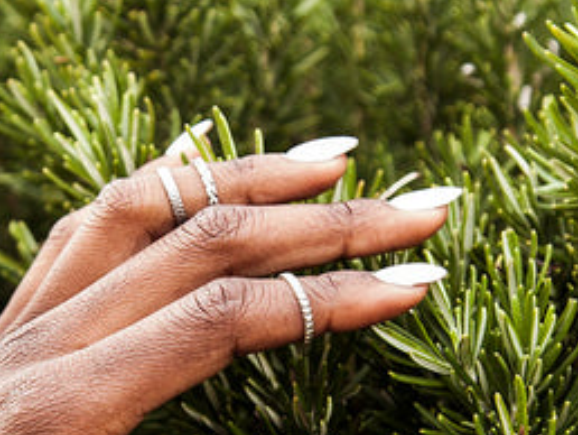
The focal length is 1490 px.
[request] Depth of the spot at x=68, y=402 from the viewer? Tell me briefly.
[reply] About 13.1 inches.
[request] Depth to the midi ring near x=301, y=306, please. Answer in a sentence.
[reply] The camera is 13.2 inches from the midi ring near x=301, y=306.
[request] distance from camera to the spot at x=90, y=227? Answer in a sentence.
[reply] It's about 14.2 inches away.
[request] How far into the scene is the spot at x=395, y=292, counting from the camera? Tell me briefly.
[reply] Close to 13.1 inches.
[request] From where this photo was taken, how far away is the spot at x=375, y=288? Tell me briefly.
[reply] Looks like 13.1 inches.
